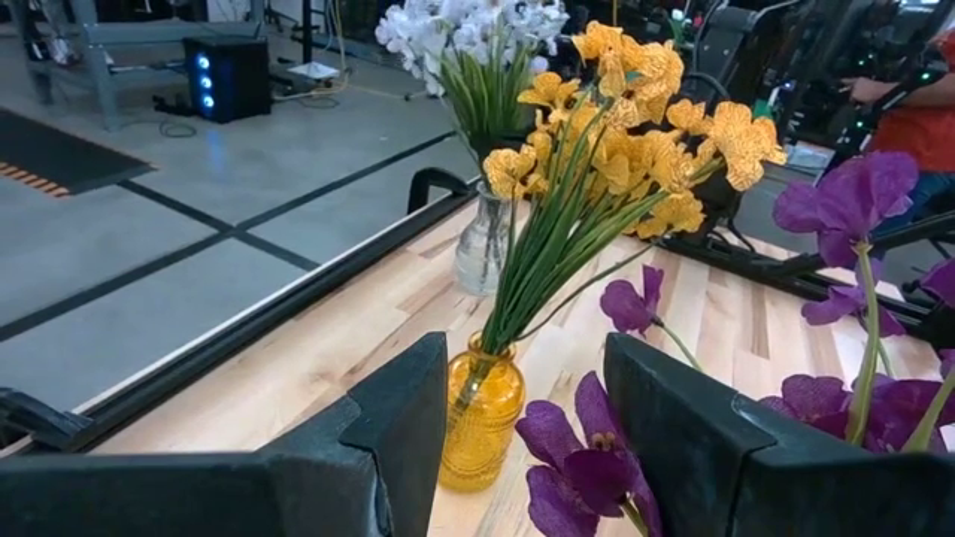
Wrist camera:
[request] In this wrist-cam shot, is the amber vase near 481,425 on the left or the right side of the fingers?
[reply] In this image, the amber vase near 481,425 sits on the gripper's left.
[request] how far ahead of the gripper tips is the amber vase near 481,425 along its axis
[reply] Projected onto the approach axis, the distance from the fingertips to the amber vase near 481,425 comes to 0.187m.
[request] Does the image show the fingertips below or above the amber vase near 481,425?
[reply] The fingertips appear above the amber vase near 481,425 in the image.
